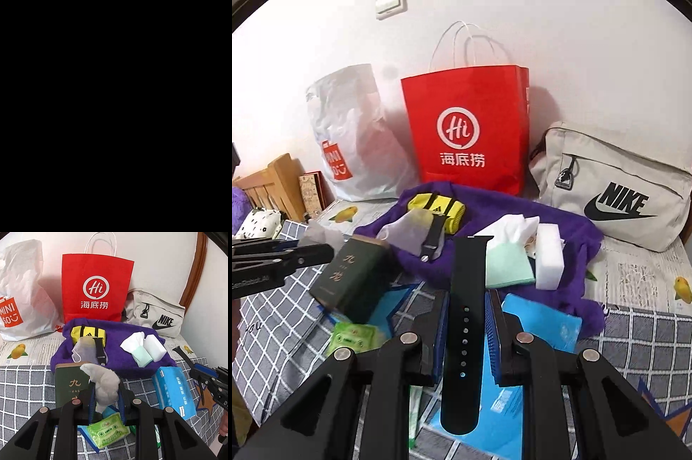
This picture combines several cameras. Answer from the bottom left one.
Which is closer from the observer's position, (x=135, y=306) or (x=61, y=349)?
(x=61, y=349)

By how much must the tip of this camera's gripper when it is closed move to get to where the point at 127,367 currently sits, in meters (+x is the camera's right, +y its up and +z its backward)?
(0.043, -0.008, -0.132)

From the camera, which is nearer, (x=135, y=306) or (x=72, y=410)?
(x=72, y=410)

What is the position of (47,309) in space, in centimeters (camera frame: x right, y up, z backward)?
(-21.0, 12.3, -28.3)

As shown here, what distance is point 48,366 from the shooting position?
0.759 ft

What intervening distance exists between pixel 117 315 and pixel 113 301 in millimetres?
60

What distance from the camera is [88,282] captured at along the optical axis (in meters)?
0.294

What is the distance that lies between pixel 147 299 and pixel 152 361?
25.1 centimetres

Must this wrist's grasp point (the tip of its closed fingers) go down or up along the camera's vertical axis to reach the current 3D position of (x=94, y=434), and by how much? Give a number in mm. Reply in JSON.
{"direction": "down", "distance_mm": 118}

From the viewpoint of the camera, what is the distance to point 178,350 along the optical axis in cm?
17.7

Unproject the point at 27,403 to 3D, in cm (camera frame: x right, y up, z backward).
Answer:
(-19.5, -12.7, -16.0)

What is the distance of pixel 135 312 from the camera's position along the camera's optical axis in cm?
42.8

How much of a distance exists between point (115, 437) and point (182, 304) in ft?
2.630

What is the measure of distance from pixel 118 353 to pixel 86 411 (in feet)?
0.884

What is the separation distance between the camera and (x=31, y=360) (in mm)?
244

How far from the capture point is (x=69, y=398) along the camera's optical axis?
0.507 ft

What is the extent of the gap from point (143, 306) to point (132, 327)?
0.105 metres

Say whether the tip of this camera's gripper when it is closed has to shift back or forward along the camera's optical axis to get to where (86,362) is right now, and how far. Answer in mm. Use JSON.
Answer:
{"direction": "forward", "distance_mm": 87}

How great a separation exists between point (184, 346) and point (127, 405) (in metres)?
0.561

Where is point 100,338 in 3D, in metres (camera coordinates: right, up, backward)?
(-0.040, 0.022, -0.318)

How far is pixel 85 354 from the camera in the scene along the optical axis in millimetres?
260

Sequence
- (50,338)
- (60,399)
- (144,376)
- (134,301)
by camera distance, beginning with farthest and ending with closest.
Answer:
(134,301) → (50,338) → (144,376) → (60,399)

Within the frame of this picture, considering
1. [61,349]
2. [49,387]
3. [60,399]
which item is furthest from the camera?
[61,349]

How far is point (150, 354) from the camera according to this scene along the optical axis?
0.347m

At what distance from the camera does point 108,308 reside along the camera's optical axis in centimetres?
37.9

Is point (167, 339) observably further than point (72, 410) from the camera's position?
Yes

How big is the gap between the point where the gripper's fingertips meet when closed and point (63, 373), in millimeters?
104
